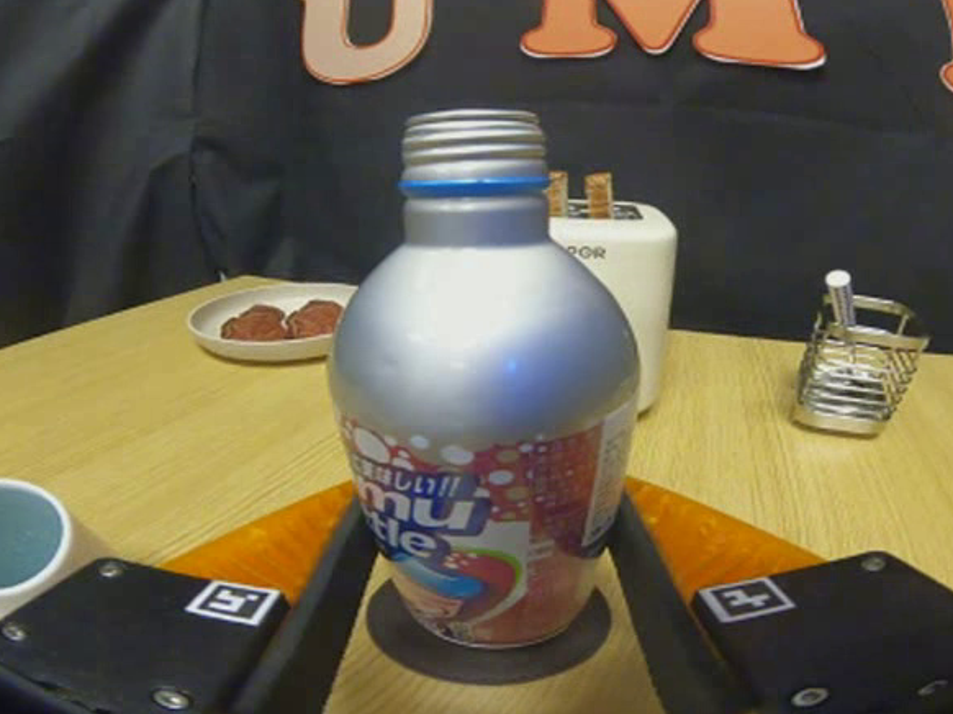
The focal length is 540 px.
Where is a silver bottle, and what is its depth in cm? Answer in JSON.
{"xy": [483, 413], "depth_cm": 9.1}
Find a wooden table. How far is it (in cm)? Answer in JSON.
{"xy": [136, 429], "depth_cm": 33.2}
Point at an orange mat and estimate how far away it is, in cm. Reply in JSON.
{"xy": [726, 544], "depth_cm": 10.0}
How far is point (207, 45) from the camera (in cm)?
77.3
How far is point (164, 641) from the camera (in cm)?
5.6
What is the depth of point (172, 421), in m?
0.348
